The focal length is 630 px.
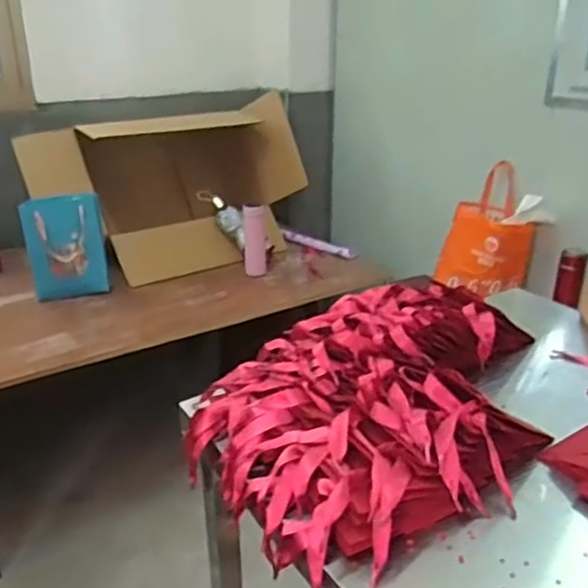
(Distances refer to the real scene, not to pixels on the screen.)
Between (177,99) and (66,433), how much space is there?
123.0 centimetres

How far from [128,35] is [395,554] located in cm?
198.3

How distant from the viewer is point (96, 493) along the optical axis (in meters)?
2.085

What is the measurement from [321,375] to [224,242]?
1.260m

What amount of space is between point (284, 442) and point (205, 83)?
1830mm

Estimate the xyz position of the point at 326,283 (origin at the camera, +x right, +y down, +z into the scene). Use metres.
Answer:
(0.097, -0.030, 1.885)

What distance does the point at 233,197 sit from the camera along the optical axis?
226.5 centimetres

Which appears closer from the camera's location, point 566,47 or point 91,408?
point 566,47

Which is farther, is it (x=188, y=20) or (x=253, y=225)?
(x=188, y=20)

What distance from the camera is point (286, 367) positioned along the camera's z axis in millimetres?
807

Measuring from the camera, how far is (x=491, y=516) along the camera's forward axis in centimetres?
67.0

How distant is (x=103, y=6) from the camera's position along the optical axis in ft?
6.663

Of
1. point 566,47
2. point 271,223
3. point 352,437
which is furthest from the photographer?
point 271,223

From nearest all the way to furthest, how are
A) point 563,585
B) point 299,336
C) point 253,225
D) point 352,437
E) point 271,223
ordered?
point 563,585 → point 352,437 → point 299,336 → point 253,225 → point 271,223

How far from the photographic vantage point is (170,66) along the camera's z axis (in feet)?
7.230

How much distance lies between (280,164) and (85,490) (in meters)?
1.284

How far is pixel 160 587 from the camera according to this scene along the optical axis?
1.476 meters

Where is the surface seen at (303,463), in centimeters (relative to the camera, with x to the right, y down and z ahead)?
(1.0, 18.2, 66.6)

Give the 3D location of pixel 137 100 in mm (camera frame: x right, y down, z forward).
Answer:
(-554, -679, 2197)

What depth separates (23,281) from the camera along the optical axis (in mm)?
2027

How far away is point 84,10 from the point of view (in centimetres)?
201.1

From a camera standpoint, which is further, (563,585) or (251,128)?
(251,128)

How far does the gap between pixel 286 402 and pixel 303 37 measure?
6.118 feet
